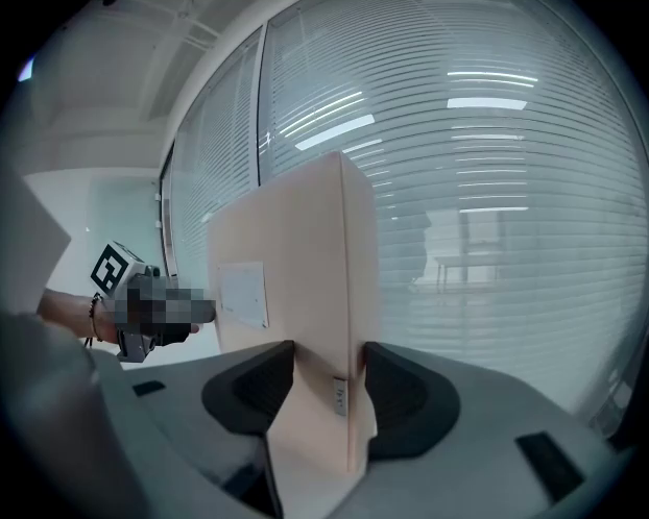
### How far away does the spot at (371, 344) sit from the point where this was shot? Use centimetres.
about 8.9cm

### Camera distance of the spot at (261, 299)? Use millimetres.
about 109mm

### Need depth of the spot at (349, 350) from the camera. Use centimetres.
about 8.2cm

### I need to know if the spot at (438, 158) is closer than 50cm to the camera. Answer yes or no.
yes

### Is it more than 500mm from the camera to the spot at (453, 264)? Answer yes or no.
no

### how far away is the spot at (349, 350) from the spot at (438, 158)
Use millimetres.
about 288mm

